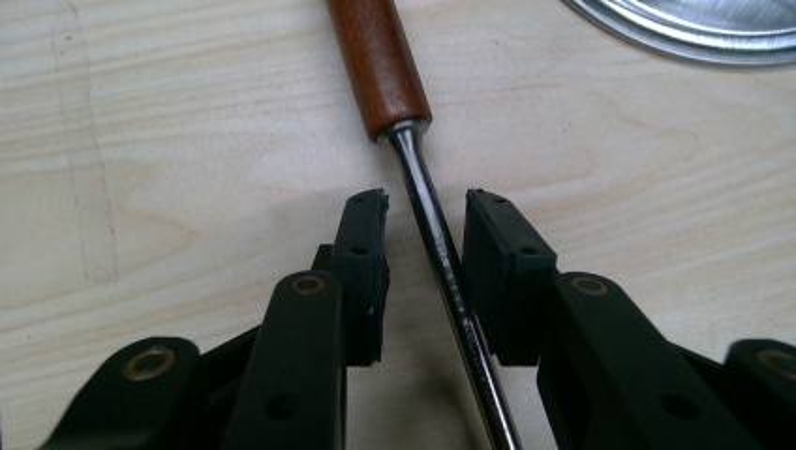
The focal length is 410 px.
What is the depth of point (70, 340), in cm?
11.1
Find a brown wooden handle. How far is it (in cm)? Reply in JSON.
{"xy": [372, 40], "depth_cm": 10.3}
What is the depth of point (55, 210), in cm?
11.5
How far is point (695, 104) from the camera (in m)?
0.117
